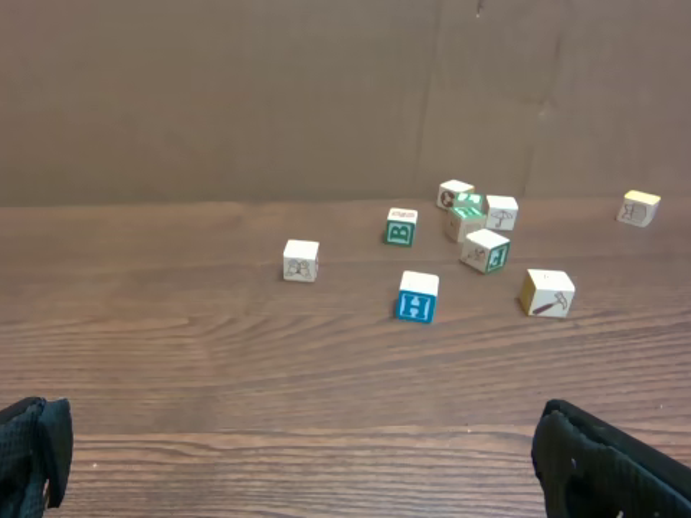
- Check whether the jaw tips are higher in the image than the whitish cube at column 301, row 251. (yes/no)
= No.
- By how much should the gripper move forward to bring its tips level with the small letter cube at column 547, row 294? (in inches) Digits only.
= 10.4
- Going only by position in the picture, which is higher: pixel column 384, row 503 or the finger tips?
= The finger tips.
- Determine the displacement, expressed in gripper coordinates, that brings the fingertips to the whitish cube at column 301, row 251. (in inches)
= 0.6 to the right, 4.5 down, 13.1 forward
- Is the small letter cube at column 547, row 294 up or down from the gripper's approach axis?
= down
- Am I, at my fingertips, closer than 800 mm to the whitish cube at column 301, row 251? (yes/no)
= Yes.
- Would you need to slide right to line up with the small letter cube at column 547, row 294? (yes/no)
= Yes.
